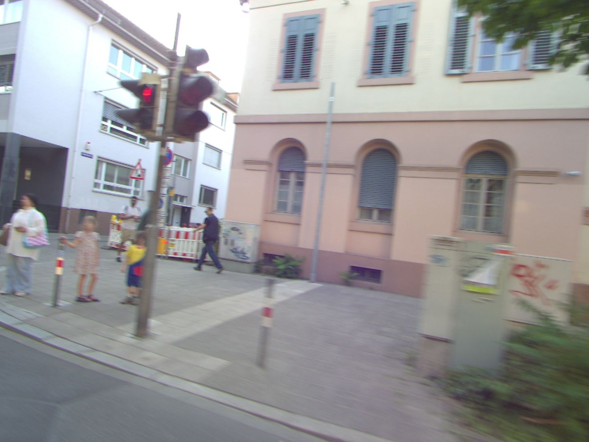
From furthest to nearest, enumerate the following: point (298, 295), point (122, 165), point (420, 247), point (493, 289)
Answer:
point (122, 165) → point (420, 247) → point (298, 295) → point (493, 289)

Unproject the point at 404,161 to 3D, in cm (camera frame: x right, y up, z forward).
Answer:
(285, 148, 944)

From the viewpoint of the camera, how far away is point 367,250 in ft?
32.6

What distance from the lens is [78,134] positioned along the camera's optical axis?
60.1 feet

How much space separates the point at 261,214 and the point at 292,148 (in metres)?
2.15

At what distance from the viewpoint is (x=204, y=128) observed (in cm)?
460

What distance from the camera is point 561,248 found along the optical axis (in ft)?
26.2

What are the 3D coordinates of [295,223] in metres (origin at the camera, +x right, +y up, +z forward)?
(0.05, -0.08, 10.80)

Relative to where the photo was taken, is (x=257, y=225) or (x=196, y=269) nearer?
(x=196, y=269)

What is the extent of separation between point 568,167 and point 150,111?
8.67 m

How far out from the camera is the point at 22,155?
19.5 meters

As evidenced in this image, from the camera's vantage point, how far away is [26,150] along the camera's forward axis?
19364 mm

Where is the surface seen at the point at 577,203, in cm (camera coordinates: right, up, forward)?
(625, 38, 792)

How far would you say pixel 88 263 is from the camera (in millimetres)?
5563

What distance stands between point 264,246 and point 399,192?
415cm

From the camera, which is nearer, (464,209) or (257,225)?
(464,209)

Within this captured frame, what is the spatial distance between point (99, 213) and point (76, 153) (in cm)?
319

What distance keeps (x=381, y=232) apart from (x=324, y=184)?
6.54 feet

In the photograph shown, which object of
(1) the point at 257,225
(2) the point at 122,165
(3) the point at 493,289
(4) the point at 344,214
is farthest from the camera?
(2) the point at 122,165

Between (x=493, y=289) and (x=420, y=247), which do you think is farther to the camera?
(x=420, y=247)

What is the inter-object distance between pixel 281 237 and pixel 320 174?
219 centimetres

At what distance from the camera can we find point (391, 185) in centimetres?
1000

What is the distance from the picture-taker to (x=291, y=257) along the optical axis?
1041 cm
